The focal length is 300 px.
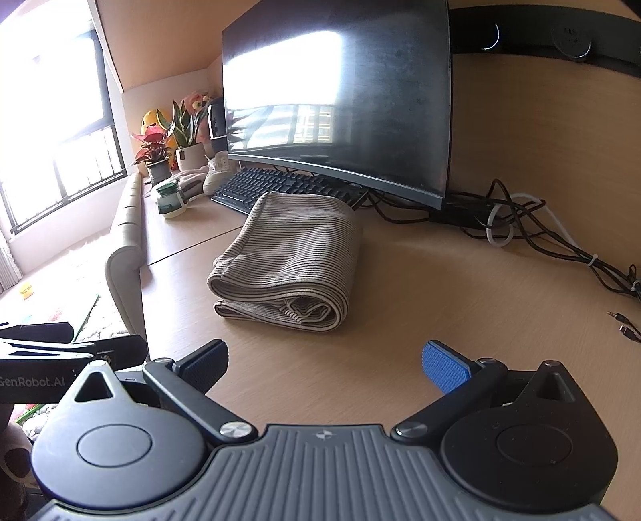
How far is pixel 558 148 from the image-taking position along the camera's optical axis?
0.990ft

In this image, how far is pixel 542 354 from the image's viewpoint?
9.20 inches

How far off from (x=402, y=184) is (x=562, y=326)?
0.26 meters

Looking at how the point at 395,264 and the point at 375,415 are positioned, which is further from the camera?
the point at 395,264

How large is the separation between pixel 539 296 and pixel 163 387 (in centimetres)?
37.8

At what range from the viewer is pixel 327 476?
42 millimetres

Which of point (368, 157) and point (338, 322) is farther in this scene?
point (368, 157)

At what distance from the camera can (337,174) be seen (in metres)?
0.45

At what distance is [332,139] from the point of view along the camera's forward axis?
43.2 centimetres

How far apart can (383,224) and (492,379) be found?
1.431ft

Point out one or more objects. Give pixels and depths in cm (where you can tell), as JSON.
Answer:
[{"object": "desk", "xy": [440, 305], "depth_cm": 31.5}, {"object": "keyboard", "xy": [276, 186]}]

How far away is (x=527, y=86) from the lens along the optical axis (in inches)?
11.59

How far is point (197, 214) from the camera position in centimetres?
61.8

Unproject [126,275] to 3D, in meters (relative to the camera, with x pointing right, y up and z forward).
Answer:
(-0.347, 0.003, 0.421)

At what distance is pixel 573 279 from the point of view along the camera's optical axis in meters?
0.31

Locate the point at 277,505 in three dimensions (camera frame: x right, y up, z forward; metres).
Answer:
(-0.008, -0.035, 0.035)

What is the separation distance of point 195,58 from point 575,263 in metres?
1.72

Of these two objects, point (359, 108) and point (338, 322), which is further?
point (359, 108)
